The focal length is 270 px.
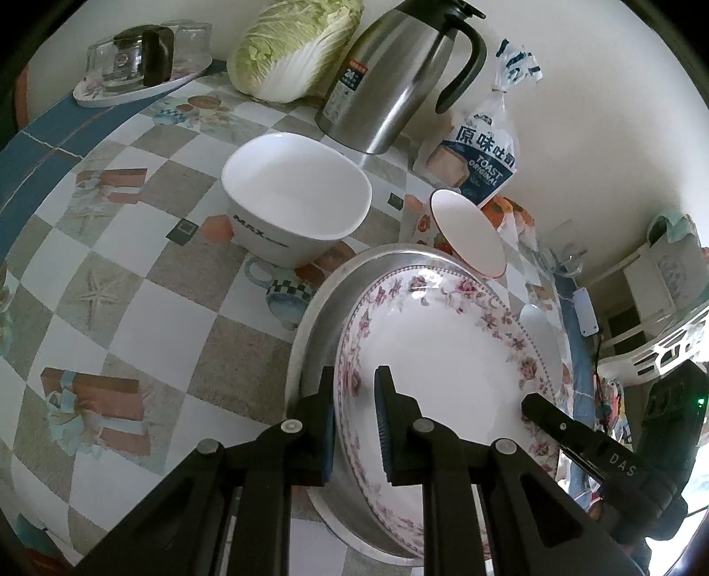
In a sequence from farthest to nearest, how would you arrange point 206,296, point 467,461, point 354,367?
point 206,296 > point 354,367 > point 467,461

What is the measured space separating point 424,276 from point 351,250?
11.1 centimetres

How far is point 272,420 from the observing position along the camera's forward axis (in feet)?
0.545

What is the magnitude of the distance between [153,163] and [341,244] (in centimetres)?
22.2

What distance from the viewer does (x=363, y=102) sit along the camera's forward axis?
11.18 inches

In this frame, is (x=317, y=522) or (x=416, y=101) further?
(x=416, y=101)

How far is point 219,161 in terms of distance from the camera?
23.2 cm

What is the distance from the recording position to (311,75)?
0.880 feet

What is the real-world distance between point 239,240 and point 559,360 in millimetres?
389

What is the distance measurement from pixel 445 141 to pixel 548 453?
0.386 meters

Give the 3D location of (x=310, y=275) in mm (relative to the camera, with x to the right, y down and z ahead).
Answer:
(-36, -25, 227)

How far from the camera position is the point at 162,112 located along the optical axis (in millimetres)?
219

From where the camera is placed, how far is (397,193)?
0.334 metres

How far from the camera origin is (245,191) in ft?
0.684

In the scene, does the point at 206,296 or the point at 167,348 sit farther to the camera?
the point at 206,296

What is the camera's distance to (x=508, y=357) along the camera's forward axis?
188 millimetres

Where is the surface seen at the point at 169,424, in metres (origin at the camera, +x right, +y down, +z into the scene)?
(-0.118, 0.077, 0.133)

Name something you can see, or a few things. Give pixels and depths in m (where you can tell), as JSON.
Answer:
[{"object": "cabbage", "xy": [297, 44]}, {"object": "toast bag", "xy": [483, 142], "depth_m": 0.298}, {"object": "squarish white bowl", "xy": [297, 208], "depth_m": 0.243}, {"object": "steel thermos jug", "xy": [399, 75], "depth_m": 0.248}, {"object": "large steel basin", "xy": [328, 310], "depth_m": 0.130}]
